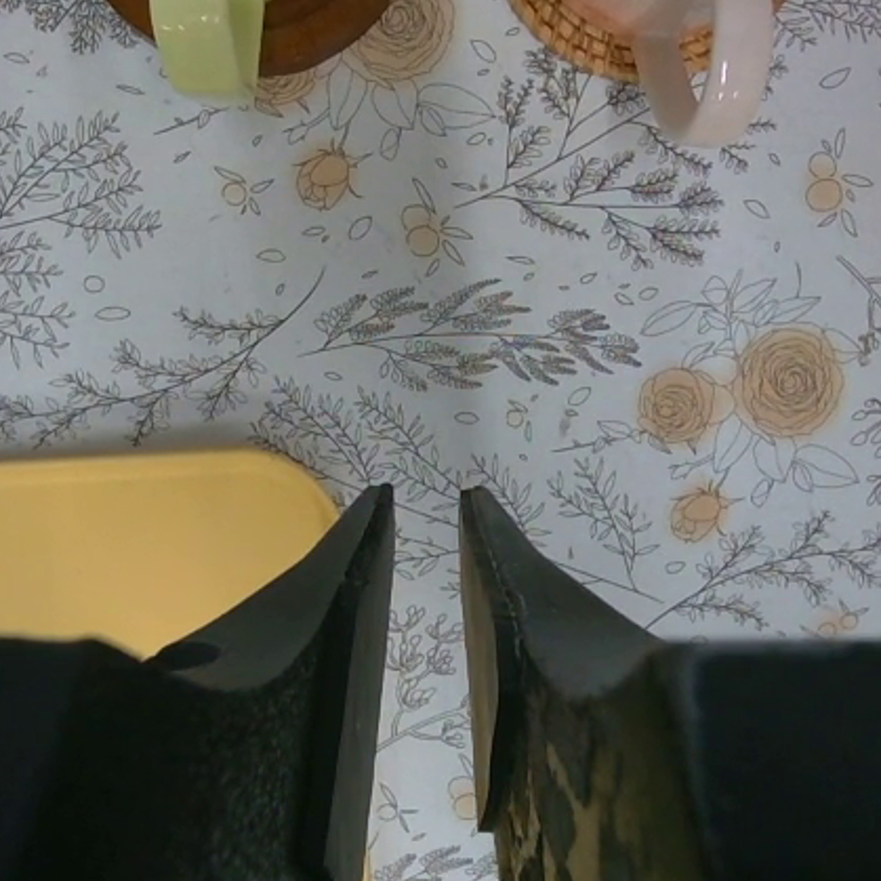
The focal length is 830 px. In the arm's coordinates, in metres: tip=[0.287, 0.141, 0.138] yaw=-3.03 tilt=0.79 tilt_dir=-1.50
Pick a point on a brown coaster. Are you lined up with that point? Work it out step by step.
Brown coaster: at (312, 22)
Going straight down, the gripper lands at: (413, 427)
Offset right in the image: about -0.032 m
Offset up in the image: about 0.129 m
Image right, in the arm's axes = (cos(yaw), sin(yaw)) = (cos(-3.03), sin(-3.03)) = (-0.994, -0.111)
Image up, in the arm's axes = (-sin(yaw), cos(yaw)) = (0.111, -0.994)
Move = offset right * image right + offset up * image up = -0.032 * (-0.994, -0.111) + 0.129 * (0.111, -0.994) = (0.046, -0.125) m
Target = tip + move = (0.287, 0.141) + (0.046, -0.125) = (0.333, 0.016) m
Length of the move = sqrt(0.046^2 + (-0.125)^2) = 0.133 m
Lined up (within 0.02 m)? 0.133 >= 0.02, so no
